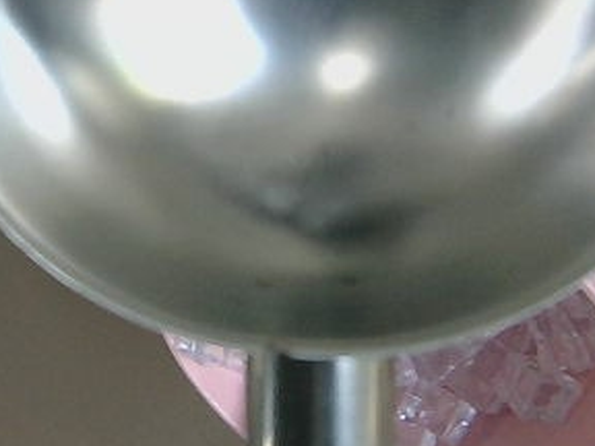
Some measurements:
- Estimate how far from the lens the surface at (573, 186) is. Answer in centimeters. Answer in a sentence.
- The surface at (573, 186) lies at roughly 12.6 centimeters from the camera.
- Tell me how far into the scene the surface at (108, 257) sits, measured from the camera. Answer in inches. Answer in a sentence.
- The surface at (108, 257) sits 5.2 inches from the camera.
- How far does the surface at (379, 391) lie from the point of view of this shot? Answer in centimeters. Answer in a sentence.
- The range from the camera to the surface at (379, 391) is 11.5 centimeters.
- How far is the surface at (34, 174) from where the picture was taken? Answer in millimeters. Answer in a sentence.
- From the viewpoint of this photo, the surface at (34, 174) is 131 millimeters away.
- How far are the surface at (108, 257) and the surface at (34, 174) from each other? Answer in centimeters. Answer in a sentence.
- A straight line from the surface at (108, 257) to the surface at (34, 174) would be 1.6 centimeters long.
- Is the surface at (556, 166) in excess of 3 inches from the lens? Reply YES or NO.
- YES
